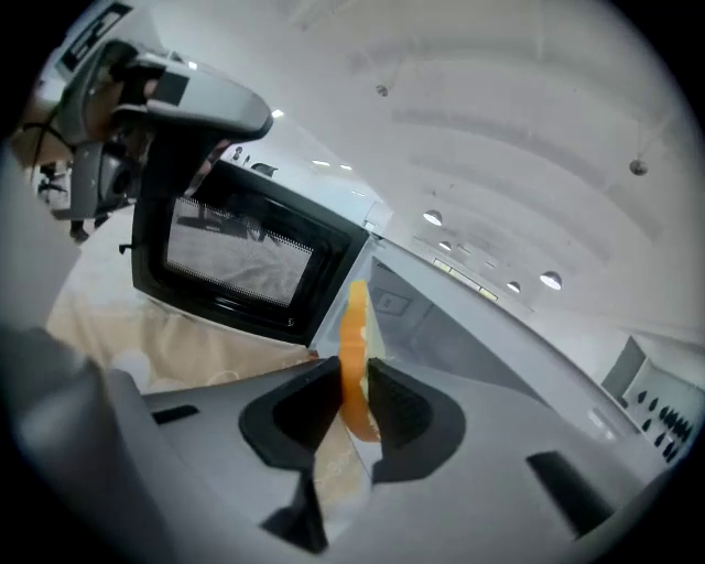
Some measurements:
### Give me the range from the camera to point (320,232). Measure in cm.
It's 23.0 cm away.

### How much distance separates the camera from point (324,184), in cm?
The camera is 622.0 cm from point (324,184).

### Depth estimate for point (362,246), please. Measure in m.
0.242 m, roughly.

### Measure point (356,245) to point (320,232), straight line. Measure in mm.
Looks like 55 mm.

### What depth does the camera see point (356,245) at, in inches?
Around 9.5 in.

